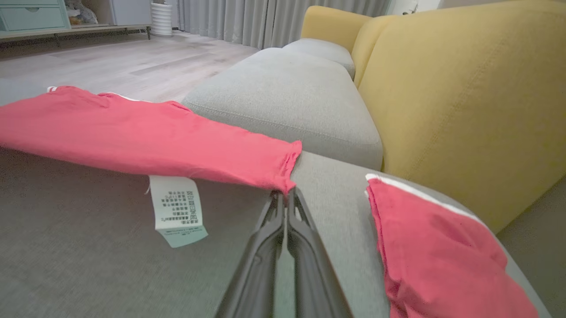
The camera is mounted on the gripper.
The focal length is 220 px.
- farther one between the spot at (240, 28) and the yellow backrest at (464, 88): the spot at (240, 28)
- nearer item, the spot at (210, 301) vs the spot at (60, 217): the spot at (210, 301)
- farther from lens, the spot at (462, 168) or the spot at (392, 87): the spot at (392, 87)
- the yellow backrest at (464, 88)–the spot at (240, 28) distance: 360.2 cm
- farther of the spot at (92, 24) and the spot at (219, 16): the spot at (219, 16)
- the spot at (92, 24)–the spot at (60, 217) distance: 281.8 cm
